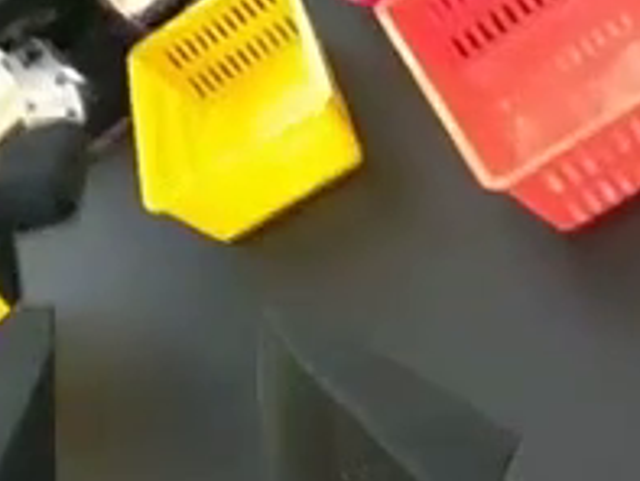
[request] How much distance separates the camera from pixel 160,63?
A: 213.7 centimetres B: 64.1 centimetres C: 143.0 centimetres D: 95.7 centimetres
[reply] B
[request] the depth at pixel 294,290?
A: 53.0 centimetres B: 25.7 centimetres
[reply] A
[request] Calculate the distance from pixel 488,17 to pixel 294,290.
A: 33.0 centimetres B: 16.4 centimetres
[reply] B
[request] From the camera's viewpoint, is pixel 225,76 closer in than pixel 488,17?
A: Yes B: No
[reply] B
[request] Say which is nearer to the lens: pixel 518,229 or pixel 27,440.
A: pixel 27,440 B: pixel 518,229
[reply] A
